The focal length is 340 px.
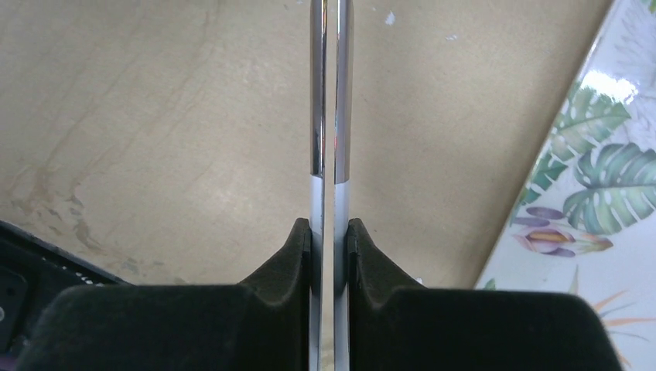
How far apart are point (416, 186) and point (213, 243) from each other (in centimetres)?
13.8

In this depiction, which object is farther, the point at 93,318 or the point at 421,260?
the point at 421,260

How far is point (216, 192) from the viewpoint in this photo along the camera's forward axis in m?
0.215

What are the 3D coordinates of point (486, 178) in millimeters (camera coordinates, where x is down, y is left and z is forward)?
(-7, -94, 206)

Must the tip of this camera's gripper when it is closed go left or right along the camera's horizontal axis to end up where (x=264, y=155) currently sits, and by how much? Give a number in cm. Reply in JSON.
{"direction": "left", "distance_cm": 4.2}

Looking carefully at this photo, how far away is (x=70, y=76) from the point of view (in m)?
0.205

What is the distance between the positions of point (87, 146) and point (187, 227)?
8.2 cm

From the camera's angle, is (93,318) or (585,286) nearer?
(93,318)

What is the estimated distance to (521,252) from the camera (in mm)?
209

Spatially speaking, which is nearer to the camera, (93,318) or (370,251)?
(93,318)

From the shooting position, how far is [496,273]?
213mm

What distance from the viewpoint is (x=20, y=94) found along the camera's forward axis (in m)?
0.209

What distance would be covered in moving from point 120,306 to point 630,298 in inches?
11.03

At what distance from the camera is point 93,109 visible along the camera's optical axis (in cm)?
20.8

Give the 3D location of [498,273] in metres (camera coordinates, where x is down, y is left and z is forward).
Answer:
(0.054, -0.105, 0.213)

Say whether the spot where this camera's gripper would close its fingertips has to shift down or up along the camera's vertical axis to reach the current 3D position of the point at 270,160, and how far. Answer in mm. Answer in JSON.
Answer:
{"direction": "up", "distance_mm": 34}

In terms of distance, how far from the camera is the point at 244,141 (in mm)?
208

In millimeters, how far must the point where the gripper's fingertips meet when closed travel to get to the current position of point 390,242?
79

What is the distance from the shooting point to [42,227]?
22.5 centimetres

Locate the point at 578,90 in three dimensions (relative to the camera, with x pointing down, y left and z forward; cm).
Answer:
(-5.7, -14.0, 18.9)

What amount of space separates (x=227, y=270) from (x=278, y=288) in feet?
0.546

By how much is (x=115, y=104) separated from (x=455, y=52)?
0.209 metres

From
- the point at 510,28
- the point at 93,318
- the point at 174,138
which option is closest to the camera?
the point at 93,318

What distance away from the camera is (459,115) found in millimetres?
199

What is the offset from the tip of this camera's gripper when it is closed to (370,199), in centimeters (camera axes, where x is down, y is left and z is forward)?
(-1.0, -2.4, 6.2)

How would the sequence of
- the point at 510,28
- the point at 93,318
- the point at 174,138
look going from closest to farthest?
the point at 93,318
the point at 510,28
the point at 174,138

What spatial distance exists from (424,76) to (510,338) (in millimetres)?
187
